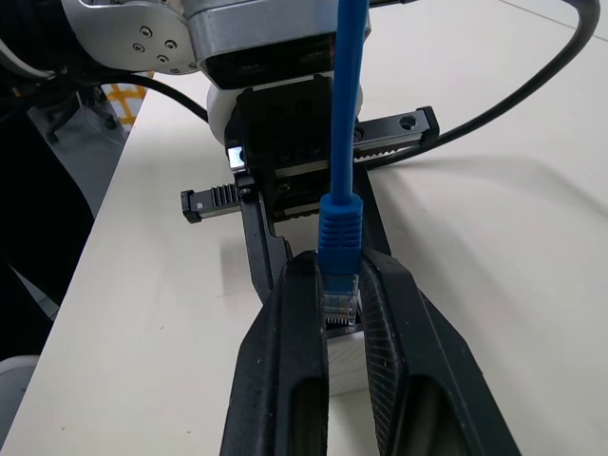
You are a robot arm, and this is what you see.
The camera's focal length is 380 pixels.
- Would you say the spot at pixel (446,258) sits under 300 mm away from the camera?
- Yes.
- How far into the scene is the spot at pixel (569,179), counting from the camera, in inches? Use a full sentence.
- Along the camera's viewing axis, the spot at pixel (569,179) is 8.4 in out.
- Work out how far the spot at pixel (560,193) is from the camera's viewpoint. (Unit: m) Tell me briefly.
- The spot at pixel (560,193) sits 0.206 m from the camera.
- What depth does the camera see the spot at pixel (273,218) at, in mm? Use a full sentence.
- From where the picture was taken, the spot at pixel (273,218) is about 154 mm away.
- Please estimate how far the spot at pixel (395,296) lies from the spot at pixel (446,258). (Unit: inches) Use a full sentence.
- A straight line from the spot at pixel (395,296) to the spot at pixel (446,258) would be 5.0 in long.
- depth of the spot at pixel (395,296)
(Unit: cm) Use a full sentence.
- The camera sees the spot at pixel (395,296) at a depth of 7.1 cm.
